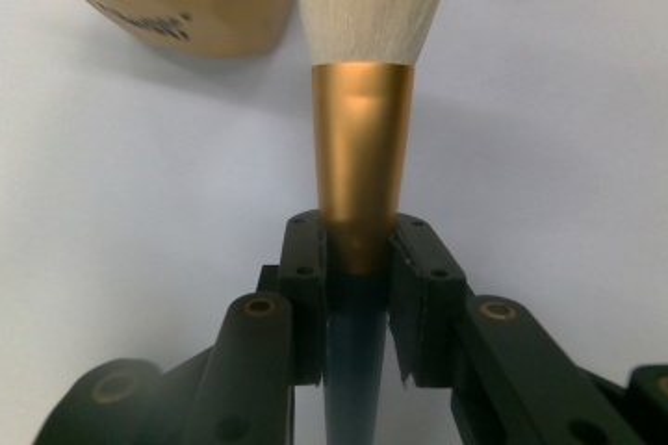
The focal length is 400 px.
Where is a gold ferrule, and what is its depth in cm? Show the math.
Pixel: (360, 88)
Opposite edges: (363, 63), (363, 273)
Span in the image = 273 - 63 = 210 px
Actual span ≈ 4.0 cm
Depth = focal length * actual span / span in the image = 400 * 4.0 / 210 = 7.6 cm
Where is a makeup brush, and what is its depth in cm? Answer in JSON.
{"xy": [366, 32], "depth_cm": 6.8}
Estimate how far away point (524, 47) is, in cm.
14.1
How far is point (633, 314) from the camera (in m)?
0.132
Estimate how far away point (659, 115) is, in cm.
13.2
